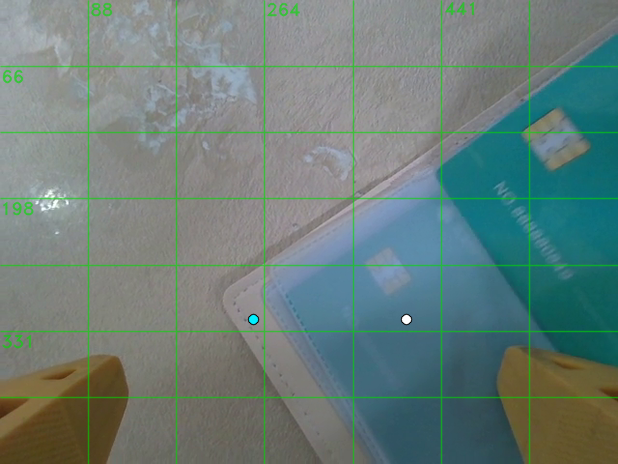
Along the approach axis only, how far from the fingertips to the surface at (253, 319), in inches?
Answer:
Only counting the approach direction, the surface at (253, 319) is forward of the fingertip plane by 0.7 inches.
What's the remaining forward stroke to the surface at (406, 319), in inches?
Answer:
Looking down the gripper's axis, the fingertips are behind the surface at (406, 319) by 0.5 inches.
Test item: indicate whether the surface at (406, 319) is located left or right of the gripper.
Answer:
Relative to my fingers, the surface at (406, 319) is on my right.
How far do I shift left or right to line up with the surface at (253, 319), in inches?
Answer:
The left/right displacement of the surface at (253, 319) relative to the tool tip is 0.6 inches left.
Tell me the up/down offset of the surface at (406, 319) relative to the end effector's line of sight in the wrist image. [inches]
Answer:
Aligning the fingers with the surface at (406, 319), as seen in the wrist camera, takes a vertical move of 0.2 inches up.
